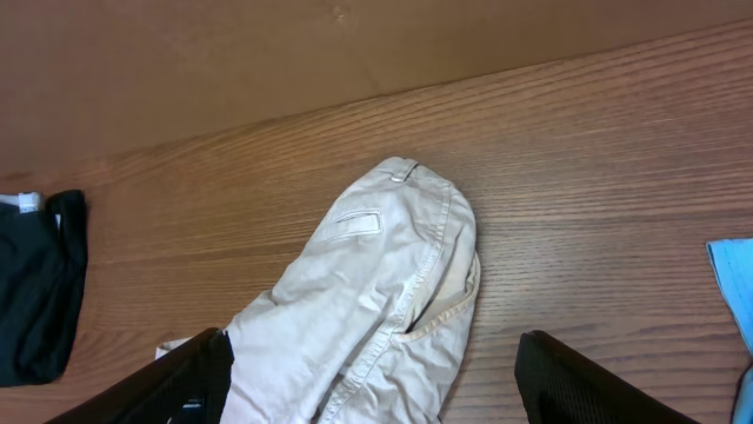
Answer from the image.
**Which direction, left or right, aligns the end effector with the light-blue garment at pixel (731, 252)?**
The light-blue garment at pixel (731, 252)? right.

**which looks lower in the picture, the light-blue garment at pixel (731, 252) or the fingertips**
In the picture, the fingertips appear lower than the light-blue garment at pixel (731, 252).

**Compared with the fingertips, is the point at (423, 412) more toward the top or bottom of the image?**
The point at (423, 412) is nearer the bottom of the image than the fingertips.

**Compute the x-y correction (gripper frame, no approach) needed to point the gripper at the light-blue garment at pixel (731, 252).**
It's 10.9 inches right and 3.2 inches down in the gripper's frame.

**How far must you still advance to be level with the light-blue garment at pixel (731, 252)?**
It's 7.3 inches.

